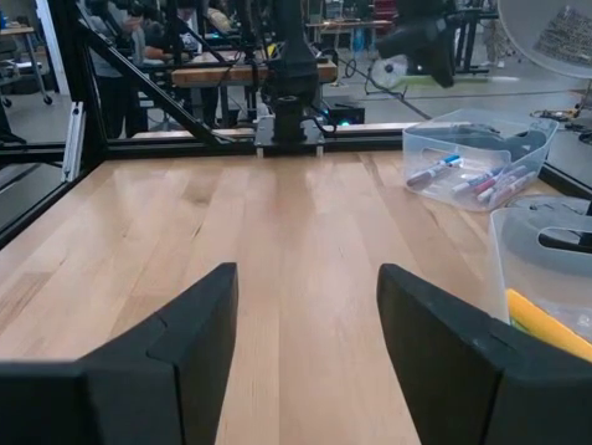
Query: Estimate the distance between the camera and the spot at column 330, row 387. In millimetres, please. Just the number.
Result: 283
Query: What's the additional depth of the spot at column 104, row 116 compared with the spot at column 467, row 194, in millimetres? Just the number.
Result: 217
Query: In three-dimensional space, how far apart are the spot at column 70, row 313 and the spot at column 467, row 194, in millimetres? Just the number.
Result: 482
